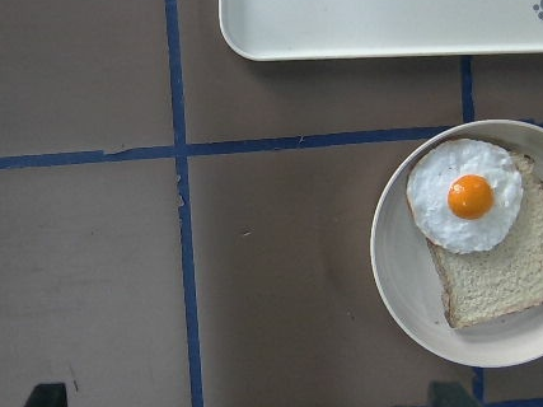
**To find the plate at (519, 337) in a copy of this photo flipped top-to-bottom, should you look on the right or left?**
right

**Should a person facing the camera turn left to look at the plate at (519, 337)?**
yes

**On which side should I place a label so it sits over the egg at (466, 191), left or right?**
right

